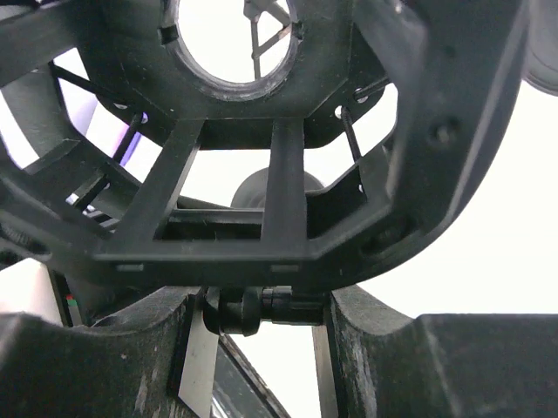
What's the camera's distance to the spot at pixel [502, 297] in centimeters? 28.0 centimeters
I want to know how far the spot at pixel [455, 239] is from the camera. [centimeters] 30.0 centimeters
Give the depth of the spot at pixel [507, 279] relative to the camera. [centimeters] 27.8 centimeters
